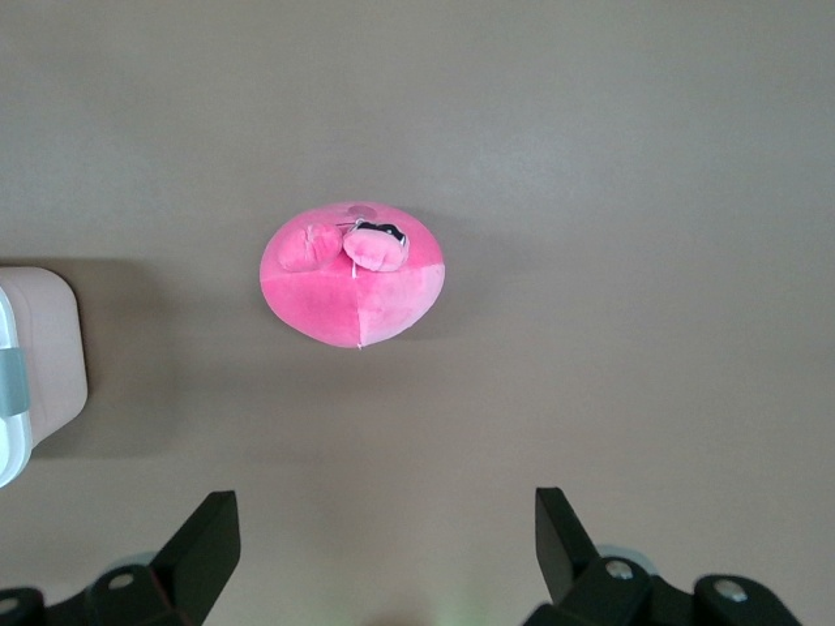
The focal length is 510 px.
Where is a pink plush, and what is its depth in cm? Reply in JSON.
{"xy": [352, 270], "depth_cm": 44.8}
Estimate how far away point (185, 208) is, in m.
0.592
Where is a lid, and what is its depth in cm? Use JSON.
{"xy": [16, 431], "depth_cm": 48.9}
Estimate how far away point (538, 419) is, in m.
0.633
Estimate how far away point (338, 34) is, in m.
0.555
